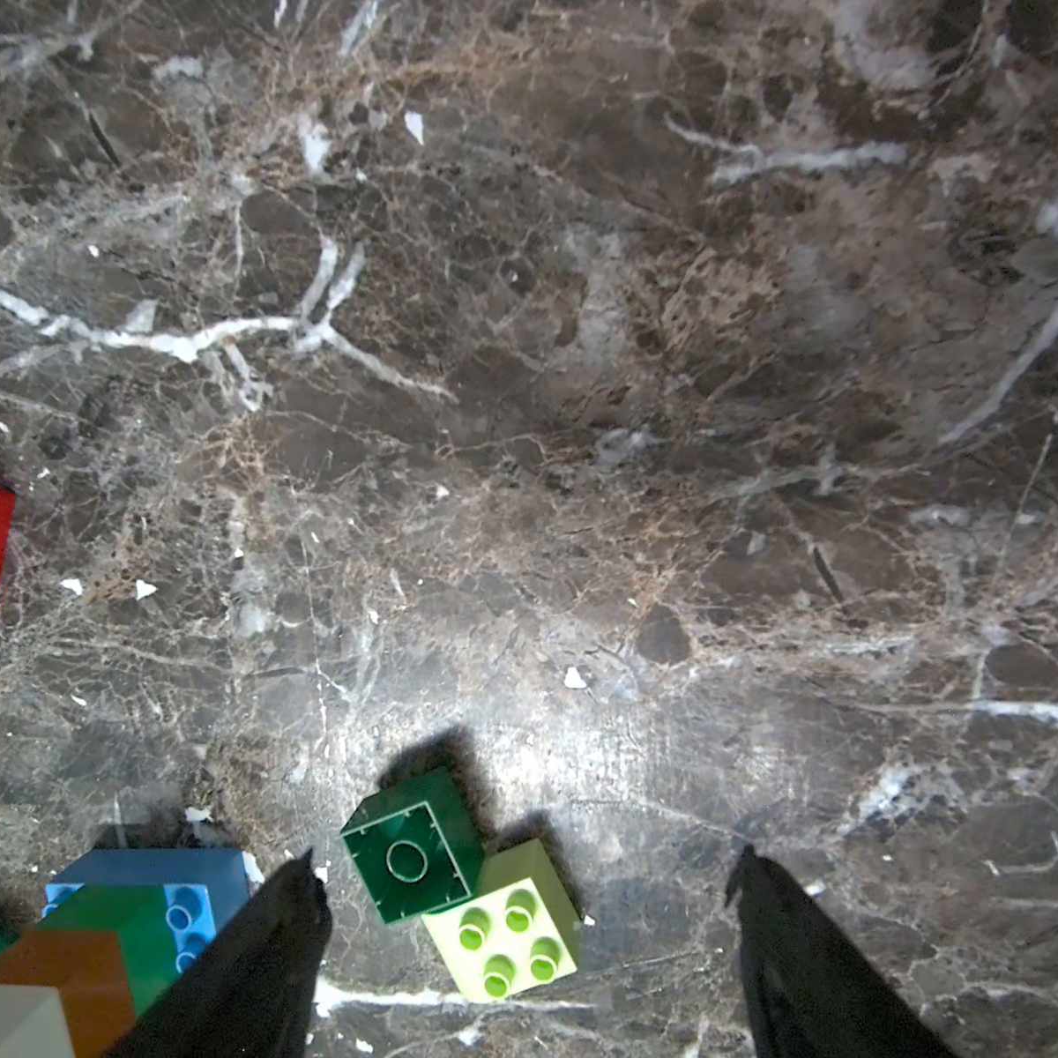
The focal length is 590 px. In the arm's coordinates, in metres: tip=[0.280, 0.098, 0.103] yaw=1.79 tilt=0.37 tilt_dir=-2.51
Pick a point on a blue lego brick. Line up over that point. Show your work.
Blue lego brick: at (204, 875)
Where the gripper would land: (571, 677)
Error right in the image ≈ -0.124 m
Error up in the image ≈ -0.069 m
Image right, in the arm's axes = (cos(yaw), sin(yaw)) = (cos(1.79), sin(1.79)) = (-0.217, 0.976)
Image up, in the arm's axes = (-sin(yaw), cos(yaw)) = (-0.976, -0.217)
Move = error right × image right + error up × image up = -0.124 × (-0.217, 0.976) + (-0.069) × (-0.976, -0.217) = (0.094, -0.106) m
Goal = tip + move = (0.280, 0.098) + (0.094, -0.106) = (0.374, -0.008) m
Distance to move = √(0.094² + (-0.106)²) = 0.142 m
Already lined up (within 0.02 m)? 0.142 ≥ 0.02, so no
